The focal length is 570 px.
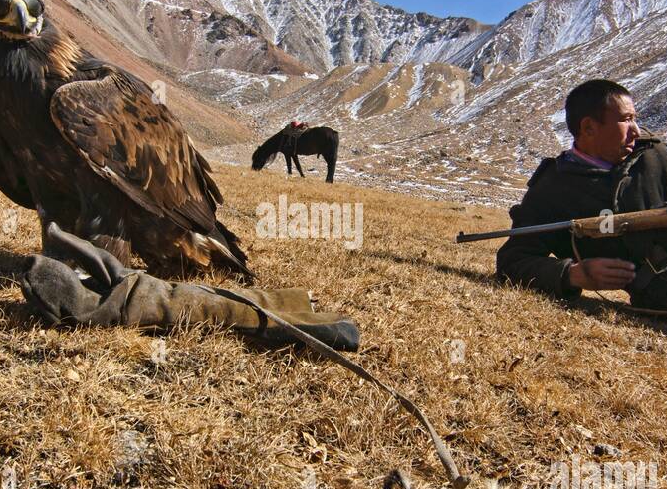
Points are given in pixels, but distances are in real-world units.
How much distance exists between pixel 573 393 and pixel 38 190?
343 cm

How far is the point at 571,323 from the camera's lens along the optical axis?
15.1 feet

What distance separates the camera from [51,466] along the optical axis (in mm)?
1885

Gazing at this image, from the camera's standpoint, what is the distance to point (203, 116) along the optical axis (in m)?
66.6

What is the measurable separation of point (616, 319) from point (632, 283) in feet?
1.55

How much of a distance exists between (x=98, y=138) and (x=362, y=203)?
31.4 feet

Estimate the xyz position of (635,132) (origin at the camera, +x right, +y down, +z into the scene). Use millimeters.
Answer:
(2909, -1065, 5726)

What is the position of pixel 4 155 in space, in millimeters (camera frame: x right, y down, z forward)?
(-2110, -561, 3598)

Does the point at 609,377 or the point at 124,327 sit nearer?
the point at 124,327

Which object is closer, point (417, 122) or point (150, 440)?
point (150, 440)

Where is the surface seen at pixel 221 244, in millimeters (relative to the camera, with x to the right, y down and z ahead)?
(-819, 7, 4116)

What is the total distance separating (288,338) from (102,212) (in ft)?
4.78

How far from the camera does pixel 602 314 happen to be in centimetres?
508

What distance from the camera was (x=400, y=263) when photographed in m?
6.02

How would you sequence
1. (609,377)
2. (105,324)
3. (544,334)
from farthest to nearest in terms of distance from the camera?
(544,334), (609,377), (105,324)

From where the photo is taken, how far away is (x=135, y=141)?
3.56 meters

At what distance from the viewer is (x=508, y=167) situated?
37.5 m

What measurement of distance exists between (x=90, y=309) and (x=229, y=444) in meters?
1.15

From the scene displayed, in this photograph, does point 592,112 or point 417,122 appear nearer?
point 592,112

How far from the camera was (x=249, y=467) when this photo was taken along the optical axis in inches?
81.3

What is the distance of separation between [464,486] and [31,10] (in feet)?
11.0

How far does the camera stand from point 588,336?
4.35m

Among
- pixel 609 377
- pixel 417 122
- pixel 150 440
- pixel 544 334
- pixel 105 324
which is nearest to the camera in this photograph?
pixel 150 440
